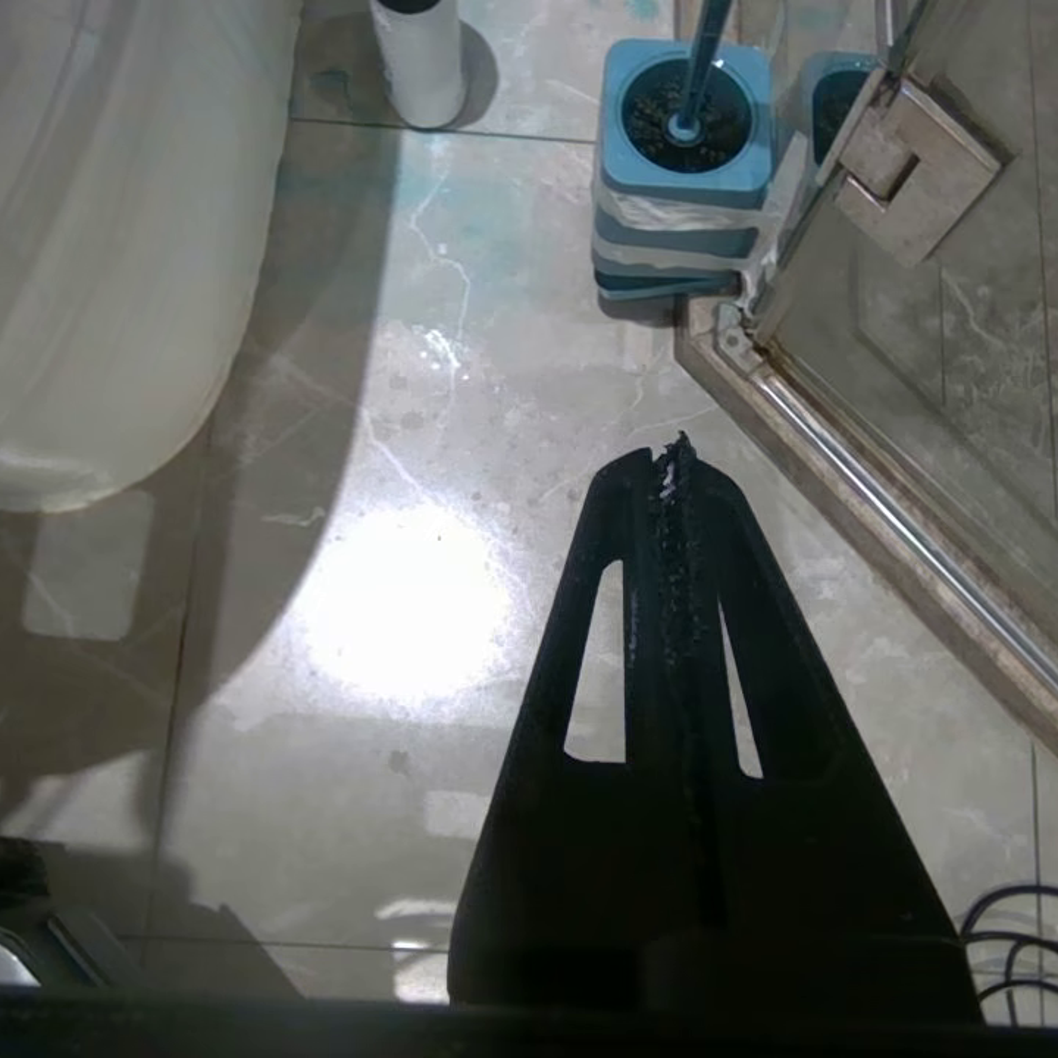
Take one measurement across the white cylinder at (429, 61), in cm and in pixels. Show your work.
True span ≈ 5.6 cm
Endpoints: (384, 66), (461, 59)
Span in the image = √((461 - 384)² + (66 - 59)²) = 77 px
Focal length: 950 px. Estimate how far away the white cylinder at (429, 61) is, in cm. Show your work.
Depth = focal length × true span / span in the image = 950 × 5.6 / 77 = 69.1 cm
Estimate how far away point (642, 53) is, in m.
0.51
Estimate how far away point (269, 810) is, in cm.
61.9
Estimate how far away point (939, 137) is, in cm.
42.4
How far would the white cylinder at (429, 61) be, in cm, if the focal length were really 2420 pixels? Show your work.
Depth = focal length × true span / span in the image = 2420 × 5.6 / 77 = 176.0 cm
